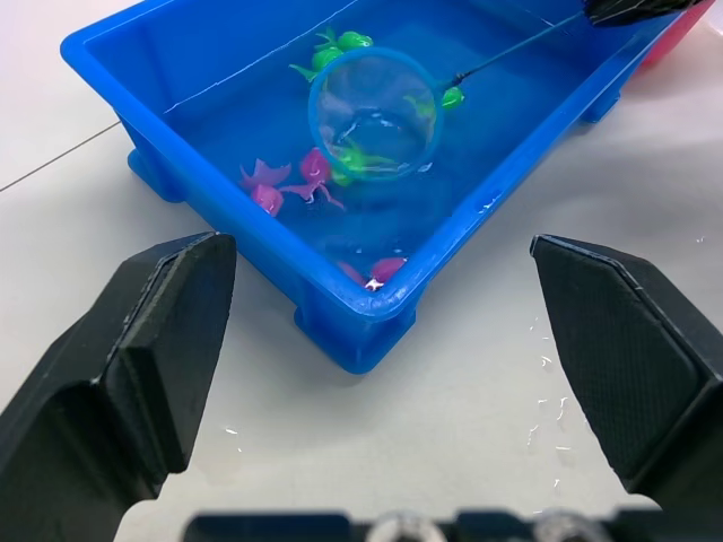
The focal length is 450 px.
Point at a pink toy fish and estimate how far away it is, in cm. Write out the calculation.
Location: (267, 197)
Edges: (255, 186), (279, 207)
Apparent span = √((279 − 255)² + (207 − 186)²) = 32 px
Physical span ≈ 1.8 cm
Distance = focal length × physical span / apparent span = 450 × 1.8 / 32 = 25.3 cm
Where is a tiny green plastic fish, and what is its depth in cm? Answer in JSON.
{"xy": [350, 40], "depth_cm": 28.6}
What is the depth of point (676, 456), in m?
0.06
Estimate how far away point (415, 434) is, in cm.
20.8
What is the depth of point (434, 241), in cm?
16.4
